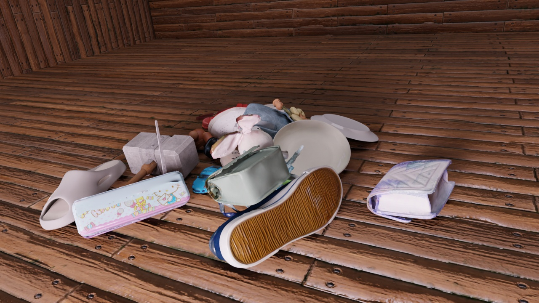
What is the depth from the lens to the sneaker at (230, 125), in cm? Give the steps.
Edges: (209, 122), (292, 121)
Physical size parallel to the image plane ≈ 23.9 cm
Apparent size = √((292 − 209)² + (122 − 121)²) = 83 px
Focal length ≈ 390 px
Distance from the camera = focal length × physical size / apparent size = 390 × 23.9 / 83 = 112.3 cm
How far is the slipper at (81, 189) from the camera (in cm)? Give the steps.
Edges: (45, 229), (119, 160)
Physical size parallel to the image plane ≈ 22.8 cm
Apparent size = √((119 − 45)² + (229 − 160)²) = 101 px
Distance from the camera = focal length × physical size / apparent size = 390 × 22.8 / 101 = 88.0 cm
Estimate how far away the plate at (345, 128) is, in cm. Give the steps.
Edges: (315, 115), (376, 141)
Physical size parallel to the image plane ≈ 18.0 cm
Apparent size = √((376 − 315)² + (141 − 115)²) = 66 px
Distance from the camera = focal length × physical size / apparent size = 390 × 18.0 / 66 = 106.4 cm
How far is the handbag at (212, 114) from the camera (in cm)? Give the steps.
Edges: (197, 116), (229, 108)
Physical size parallel to the image plane ≈ 11.3 cm
Apparent size = √((229 − 197)² + (116 − 108)²) = 33 px
Distance from the camera = focal length × physical size / apparent size = 390 × 11.3 / 33 = 133.5 cm
